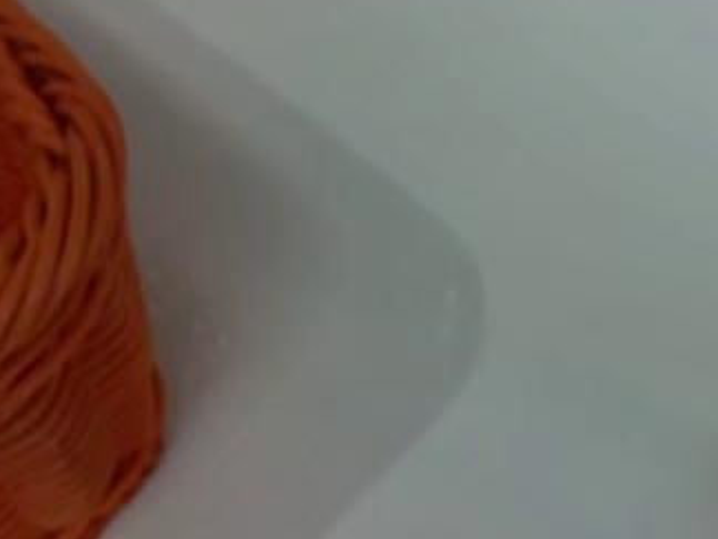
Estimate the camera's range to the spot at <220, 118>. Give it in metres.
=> 0.362m
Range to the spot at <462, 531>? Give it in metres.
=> 0.262m
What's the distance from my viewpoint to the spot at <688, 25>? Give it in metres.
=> 0.314m
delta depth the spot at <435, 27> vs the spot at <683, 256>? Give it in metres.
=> 0.072m
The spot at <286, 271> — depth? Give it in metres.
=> 0.320m
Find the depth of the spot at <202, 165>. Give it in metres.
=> 0.354m
